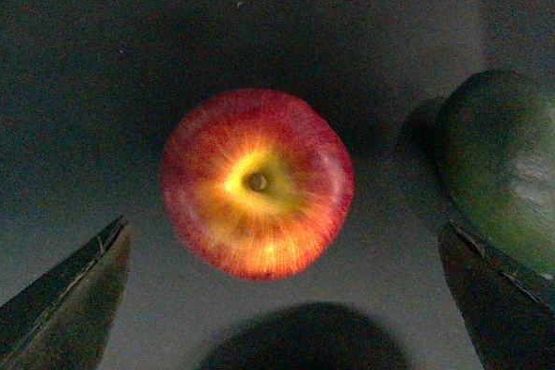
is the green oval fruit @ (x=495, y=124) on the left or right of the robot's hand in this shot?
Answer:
Right
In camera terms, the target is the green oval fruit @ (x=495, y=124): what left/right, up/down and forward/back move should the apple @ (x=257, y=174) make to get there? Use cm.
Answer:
Right by 10.4 cm; up by 2.0 cm; forward by 2.3 cm
